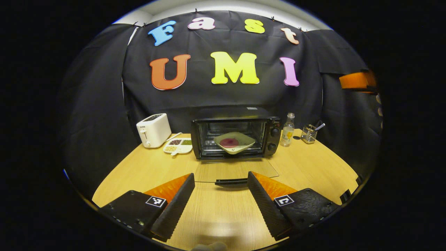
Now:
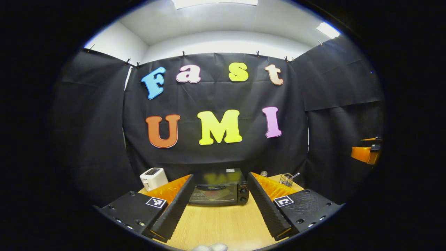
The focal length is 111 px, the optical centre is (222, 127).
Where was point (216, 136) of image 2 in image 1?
[231, 75]
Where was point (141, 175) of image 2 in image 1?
[138, 123]
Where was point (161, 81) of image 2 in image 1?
[171, 30]
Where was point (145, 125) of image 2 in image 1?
[149, 69]
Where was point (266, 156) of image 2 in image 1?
[282, 106]
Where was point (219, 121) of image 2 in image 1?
[235, 61]
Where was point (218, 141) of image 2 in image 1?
[234, 80]
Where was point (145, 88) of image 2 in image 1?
[152, 38]
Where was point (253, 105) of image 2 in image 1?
[270, 54]
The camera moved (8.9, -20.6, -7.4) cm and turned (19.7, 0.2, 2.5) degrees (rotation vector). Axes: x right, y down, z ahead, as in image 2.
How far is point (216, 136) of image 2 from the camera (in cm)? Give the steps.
Match in image 1: (231, 75)
Lens distortion: too large to triangulate
Depth ≈ 82.8 cm
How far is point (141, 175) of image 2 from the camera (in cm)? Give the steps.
Match in image 1: (138, 123)
Lens distortion: too large to triangulate
Depth ≈ 50.5 cm
